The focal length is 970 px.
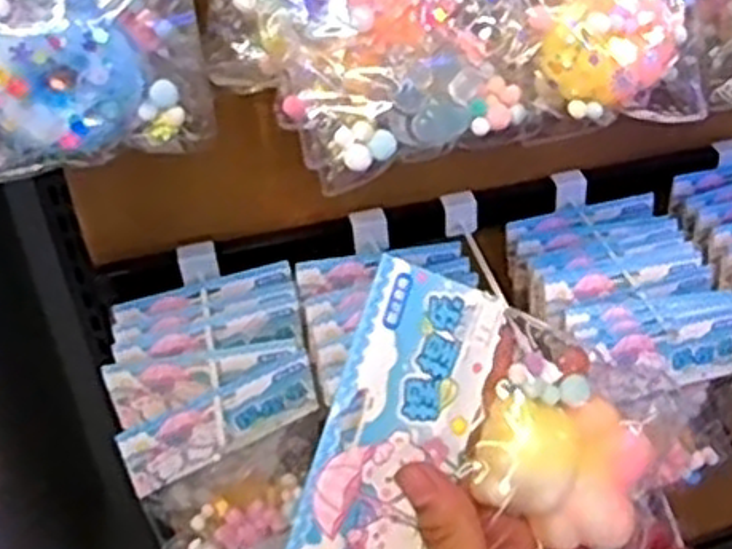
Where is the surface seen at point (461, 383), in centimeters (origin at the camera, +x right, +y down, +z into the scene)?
(4.0, 4.4, 40.3)

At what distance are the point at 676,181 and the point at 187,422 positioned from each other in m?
0.43

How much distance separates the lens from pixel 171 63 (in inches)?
20.28

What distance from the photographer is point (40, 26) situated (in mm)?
479

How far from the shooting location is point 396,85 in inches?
18.11

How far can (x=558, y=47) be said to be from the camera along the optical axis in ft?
1.57

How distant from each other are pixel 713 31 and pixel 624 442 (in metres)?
0.27

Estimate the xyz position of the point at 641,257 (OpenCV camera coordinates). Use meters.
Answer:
(0.212, -0.013, 0.728)

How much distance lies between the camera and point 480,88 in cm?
48.7

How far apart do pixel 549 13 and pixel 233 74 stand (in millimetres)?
176

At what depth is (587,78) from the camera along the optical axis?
486mm

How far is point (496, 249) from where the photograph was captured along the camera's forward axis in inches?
30.87

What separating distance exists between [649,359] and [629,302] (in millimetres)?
44

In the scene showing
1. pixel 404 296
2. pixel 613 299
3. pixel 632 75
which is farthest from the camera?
pixel 613 299

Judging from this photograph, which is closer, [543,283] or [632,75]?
[632,75]

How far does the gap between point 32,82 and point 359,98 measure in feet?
0.51

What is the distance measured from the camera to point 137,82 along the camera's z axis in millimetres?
502

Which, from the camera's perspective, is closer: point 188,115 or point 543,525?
point 543,525

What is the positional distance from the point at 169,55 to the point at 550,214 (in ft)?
1.21

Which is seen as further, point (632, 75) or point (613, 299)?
point (613, 299)

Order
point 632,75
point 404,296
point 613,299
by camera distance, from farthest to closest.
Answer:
point 613,299 → point 632,75 → point 404,296

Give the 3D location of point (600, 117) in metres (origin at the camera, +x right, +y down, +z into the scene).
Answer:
(0.125, -0.083, 0.500)

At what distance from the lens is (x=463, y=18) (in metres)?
0.49
